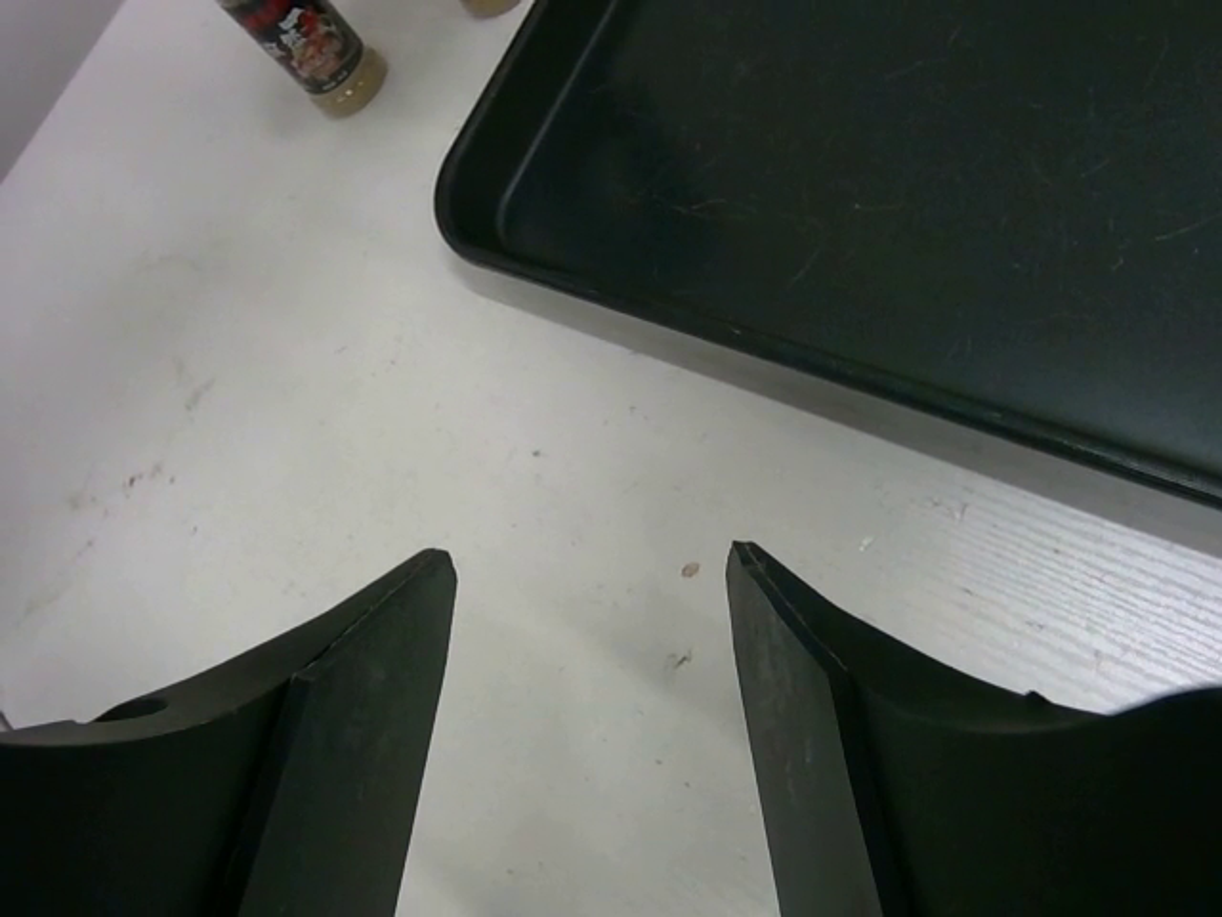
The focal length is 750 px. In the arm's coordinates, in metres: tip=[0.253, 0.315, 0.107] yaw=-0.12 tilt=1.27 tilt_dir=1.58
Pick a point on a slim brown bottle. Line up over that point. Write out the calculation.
Slim brown bottle: pixel (308, 37)
Spot straight below the gripper: (708, 627)
Gap right in the picture: about -0.151 m
Gap up in the picture: about 0.259 m
Picture right, in the arm's axes = (cos(yaw), sin(yaw)) = (cos(-0.12), sin(-0.12)) = (0.993, -0.120)
Picture up, in the arm's axes = (-sin(yaw), cos(yaw)) = (0.120, 0.993)
Move = gap right * picture right + gap up * picture up = -0.151 * (0.993, -0.120) + 0.259 * (0.120, 0.993) = (-0.119, 0.275) m
New position = tip + move = (0.253, 0.315) + (-0.119, 0.275) = (0.134, 0.590) m
Distance to move = sqrt((-0.119)^2 + 0.275^2) = 0.300 m
Lined up before moving (within 0.02 m)? 0.300 >= 0.02, so no
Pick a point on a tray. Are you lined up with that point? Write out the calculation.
Tray: pixel (944, 209)
Spot straight below the gripper: (708, 627)
Gap right in the picture: about 0.085 m
Gap up in the picture: about 0.122 m
Picture right, in the arm's axes = (cos(yaw), sin(yaw)) = (cos(-0.12), sin(-0.12)) = (0.993, -0.120)
Picture up, in the arm's axes = (-sin(yaw), cos(yaw)) = (0.120, 0.993)
Move = gap right * picture right + gap up * picture up = 0.085 * (0.993, -0.120) + 0.122 * (0.120, 0.993) = (0.099, 0.111) m
New position = tip + move = (0.253, 0.315) + (0.099, 0.111) = (0.352, 0.426) m
Distance to move = sqrt(0.099^2 + 0.111^2) = 0.149 m
Lined up (within 0.02 m)? 0.149 >= 0.02, so no
